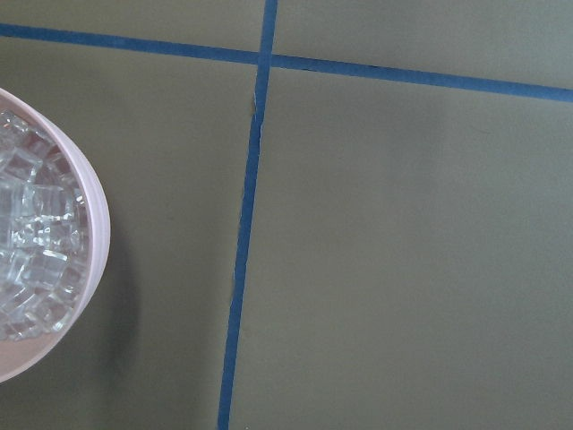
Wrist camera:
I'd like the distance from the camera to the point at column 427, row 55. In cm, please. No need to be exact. 34 cm.
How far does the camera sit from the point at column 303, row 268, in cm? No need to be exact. 35 cm.
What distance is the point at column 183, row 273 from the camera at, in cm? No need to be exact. 35 cm.
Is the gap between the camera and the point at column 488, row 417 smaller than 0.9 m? Yes.
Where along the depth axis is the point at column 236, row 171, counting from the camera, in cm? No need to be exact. 35 cm.
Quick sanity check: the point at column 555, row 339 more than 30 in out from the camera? No.
